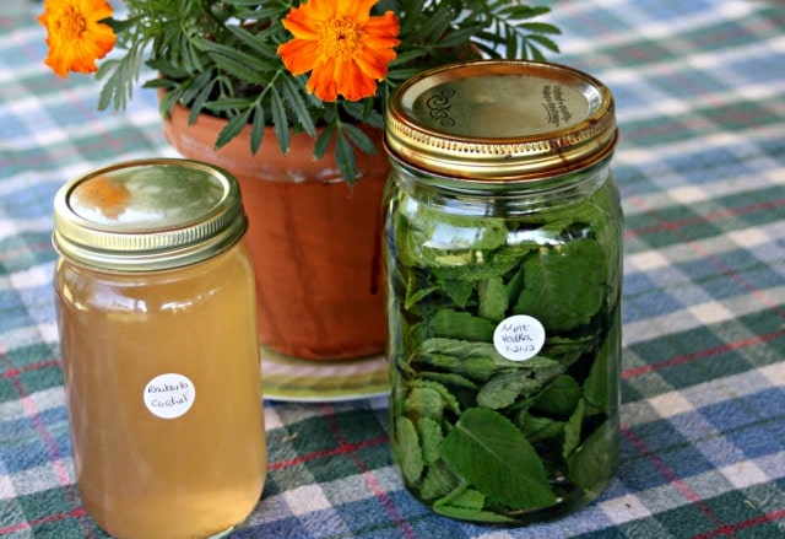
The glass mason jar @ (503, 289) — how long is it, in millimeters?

185 millimeters

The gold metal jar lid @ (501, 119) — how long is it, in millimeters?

89 millimeters

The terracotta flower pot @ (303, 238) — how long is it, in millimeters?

141 millimeters

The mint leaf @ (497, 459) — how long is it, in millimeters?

50 millimeters

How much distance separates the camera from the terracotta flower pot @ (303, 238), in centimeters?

78 centimeters

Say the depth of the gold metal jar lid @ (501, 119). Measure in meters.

0.68 meters

